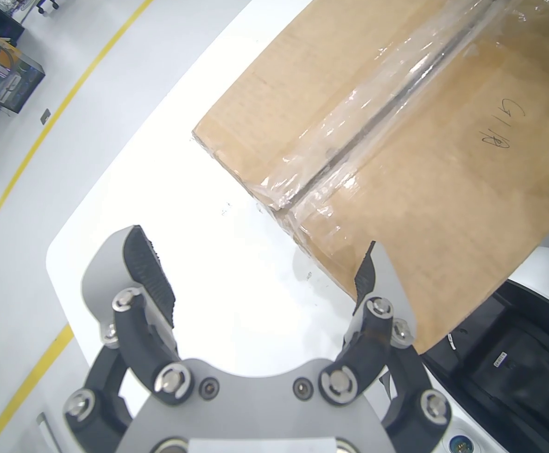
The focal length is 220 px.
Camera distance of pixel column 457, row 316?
13 cm
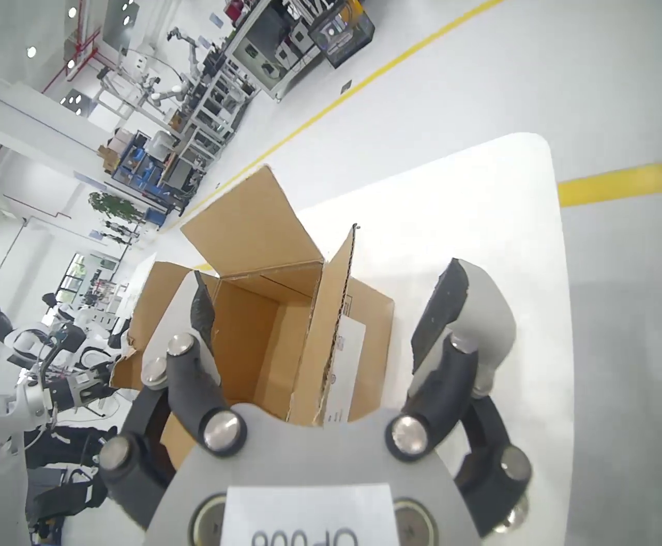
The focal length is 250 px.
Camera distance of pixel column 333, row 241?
54 cm
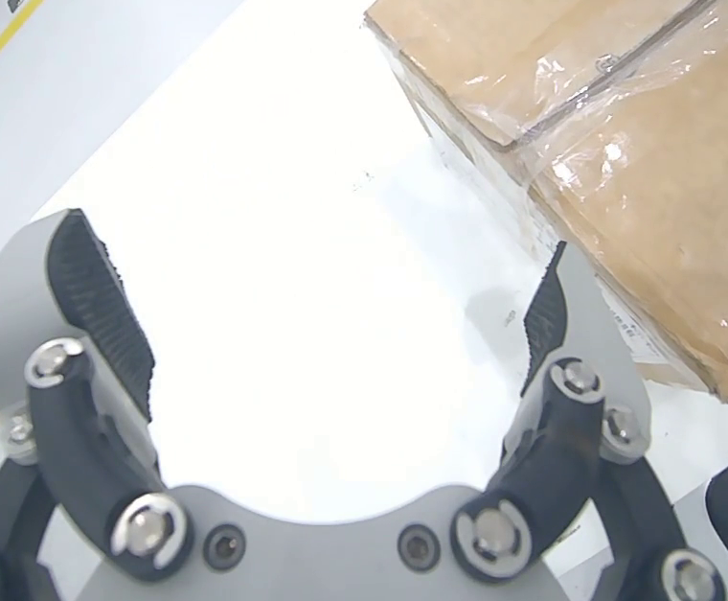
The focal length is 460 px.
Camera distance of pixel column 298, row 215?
42 cm
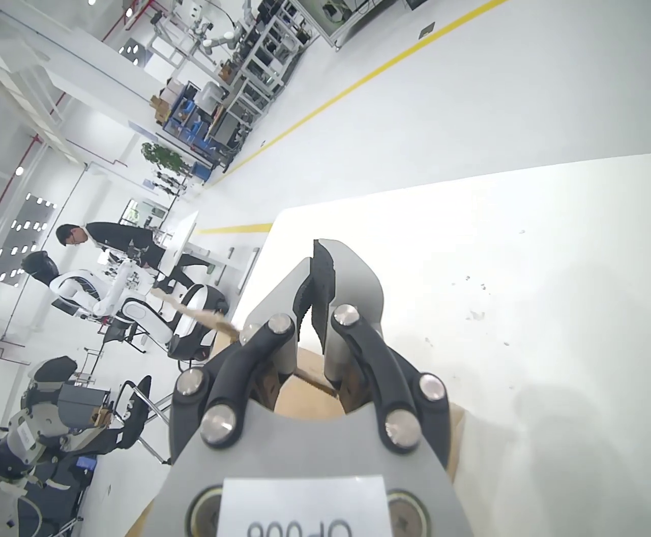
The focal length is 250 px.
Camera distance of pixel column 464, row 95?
117 cm
